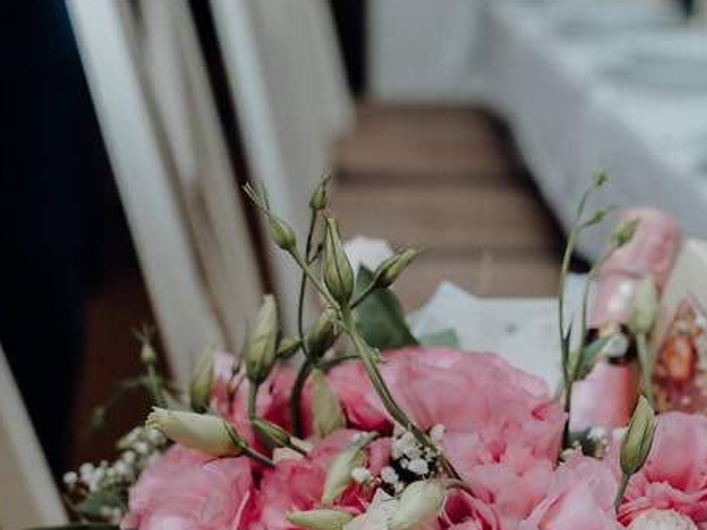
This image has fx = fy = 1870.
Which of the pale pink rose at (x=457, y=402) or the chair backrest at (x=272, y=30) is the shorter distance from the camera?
The pale pink rose
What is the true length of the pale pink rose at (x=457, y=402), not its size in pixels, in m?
~0.097 meters
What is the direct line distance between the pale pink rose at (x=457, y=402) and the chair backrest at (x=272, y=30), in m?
~1.581 meters
